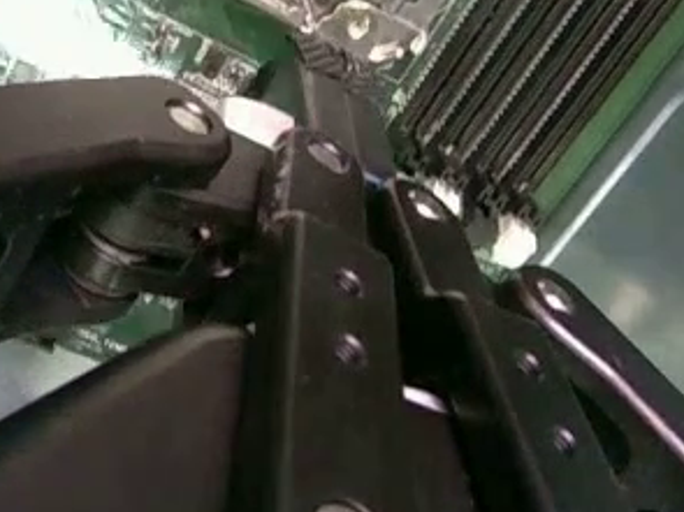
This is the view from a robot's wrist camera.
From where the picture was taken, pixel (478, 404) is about 9 cm away.
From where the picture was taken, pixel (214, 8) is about 19 cm away.
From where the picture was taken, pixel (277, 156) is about 13 cm away.
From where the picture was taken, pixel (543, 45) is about 20 cm away.
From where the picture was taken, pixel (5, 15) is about 18 cm away.
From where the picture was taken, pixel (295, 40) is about 19 cm away.
